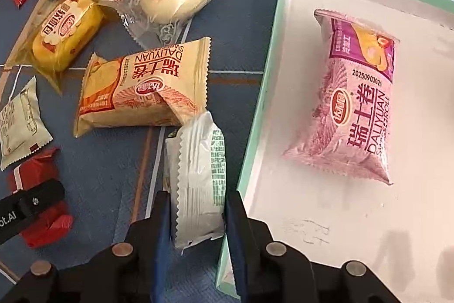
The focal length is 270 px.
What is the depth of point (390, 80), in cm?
12.5
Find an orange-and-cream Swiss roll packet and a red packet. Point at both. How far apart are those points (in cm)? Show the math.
Orange-and-cream Swiss roll packet: at (153, 87), depth ≈ 15.5 cm
Red packet: at (54, 223), depth ≈ 17.1 cm
Gap across the image ≈ 12.4 cm
Depth gap = 17.1 − 15.5 = 1.6 cm
Total distance = √(gap across the image² + depth gap²) = √(12.4² + 1.6²) = 12.5 cm
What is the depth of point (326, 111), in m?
0.12
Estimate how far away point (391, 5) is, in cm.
16.0
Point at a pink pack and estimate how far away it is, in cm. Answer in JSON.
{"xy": [344, 139], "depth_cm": 12.1}
